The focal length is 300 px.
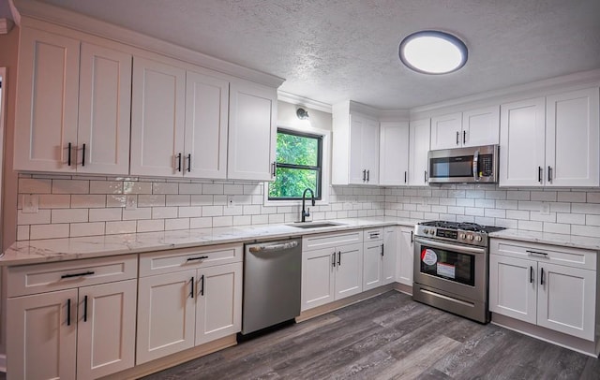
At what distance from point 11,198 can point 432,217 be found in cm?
448

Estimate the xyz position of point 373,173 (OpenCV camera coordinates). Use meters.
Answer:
(1.03, -0.23, 4.14)

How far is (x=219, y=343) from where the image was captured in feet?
8.11

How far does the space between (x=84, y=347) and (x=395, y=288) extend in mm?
3453

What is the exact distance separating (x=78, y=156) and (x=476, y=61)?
318cm

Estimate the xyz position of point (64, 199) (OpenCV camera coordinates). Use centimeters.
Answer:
(-177, 7, 222)

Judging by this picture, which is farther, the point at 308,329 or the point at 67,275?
the point at 308,329

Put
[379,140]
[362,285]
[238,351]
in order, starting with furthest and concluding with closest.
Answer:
1. [379,140]
2. [362,285]
3. [238,351]

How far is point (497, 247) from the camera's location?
2994 mm

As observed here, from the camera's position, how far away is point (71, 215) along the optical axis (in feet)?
7.36

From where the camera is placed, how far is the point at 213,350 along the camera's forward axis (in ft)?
7.98

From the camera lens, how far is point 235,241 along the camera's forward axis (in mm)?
2467

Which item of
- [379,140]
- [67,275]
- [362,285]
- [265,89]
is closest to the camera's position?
[67,275]

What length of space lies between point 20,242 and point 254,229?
1.74 m

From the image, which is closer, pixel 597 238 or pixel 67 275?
pixel 67 275

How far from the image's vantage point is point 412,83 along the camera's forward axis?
10.1 feet

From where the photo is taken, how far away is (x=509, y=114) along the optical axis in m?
3.20

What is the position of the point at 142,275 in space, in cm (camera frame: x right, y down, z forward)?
(-109, 59, 204)

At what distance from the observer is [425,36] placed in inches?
84.0

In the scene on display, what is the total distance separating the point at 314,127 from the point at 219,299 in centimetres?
240

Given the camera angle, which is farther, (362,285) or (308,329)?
(362,285)

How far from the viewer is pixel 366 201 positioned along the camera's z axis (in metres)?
4.49

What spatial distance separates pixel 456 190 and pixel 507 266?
1.25 m
